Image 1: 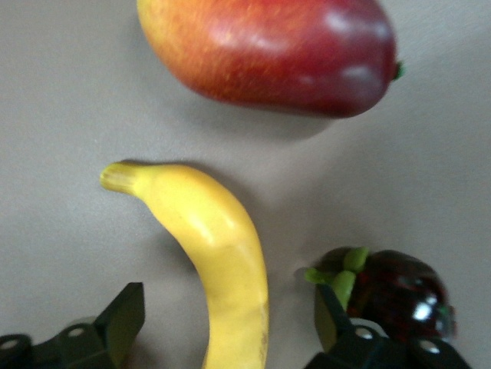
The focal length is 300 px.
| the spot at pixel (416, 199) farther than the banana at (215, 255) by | 31 mm |
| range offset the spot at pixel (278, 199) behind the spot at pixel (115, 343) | 64 mm |
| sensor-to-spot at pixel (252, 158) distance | 178 mm |
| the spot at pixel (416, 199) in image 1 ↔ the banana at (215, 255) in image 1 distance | 128 mm |
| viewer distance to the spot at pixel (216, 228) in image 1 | 151 mm |
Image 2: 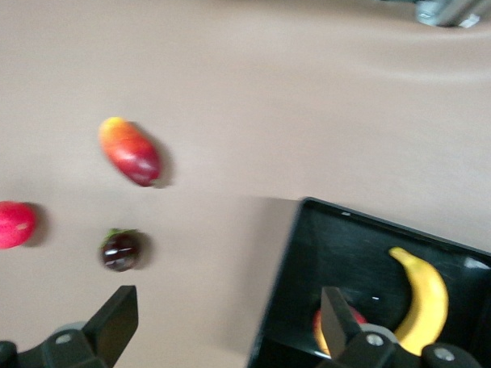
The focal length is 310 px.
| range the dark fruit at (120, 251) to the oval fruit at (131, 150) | 149 mm |
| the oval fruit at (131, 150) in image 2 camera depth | 455 mm |
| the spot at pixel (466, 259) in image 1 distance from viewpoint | 189 mm |
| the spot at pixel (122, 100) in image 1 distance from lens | 172 mm |
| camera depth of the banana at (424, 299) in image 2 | 425 mm |
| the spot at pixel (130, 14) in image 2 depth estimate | 513 mm |
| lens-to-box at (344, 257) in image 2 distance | 470 mm |
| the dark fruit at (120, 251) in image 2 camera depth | 462 mm |
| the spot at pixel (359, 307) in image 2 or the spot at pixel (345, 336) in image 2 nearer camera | the spot at pixel (345, 336) in image 2 |
